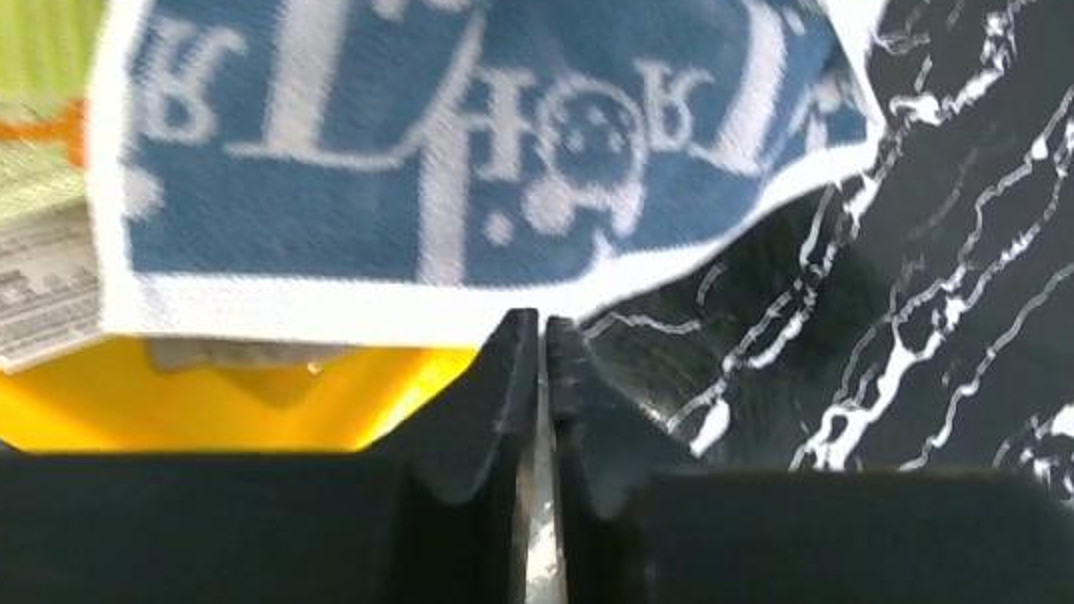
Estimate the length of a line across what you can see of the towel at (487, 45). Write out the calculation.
True size ≈ 16.7 cm
Opposite edges: (101, 45), (869, 45)
Apparent size = 869 − 101 = 768 px
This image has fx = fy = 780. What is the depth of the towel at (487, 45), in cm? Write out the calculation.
Depth = focal length × true size ÷ apparent size = 780 × 16.7 ÷ 768 = 17.0 cm
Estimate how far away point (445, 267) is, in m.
0.177
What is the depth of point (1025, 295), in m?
0.310
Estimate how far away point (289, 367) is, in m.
0.225
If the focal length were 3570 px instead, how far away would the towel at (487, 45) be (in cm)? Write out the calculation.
Depth = focal length × true size ÷ apparent size = 3570 × 16.7 ÷ 768 = 77.6 cm
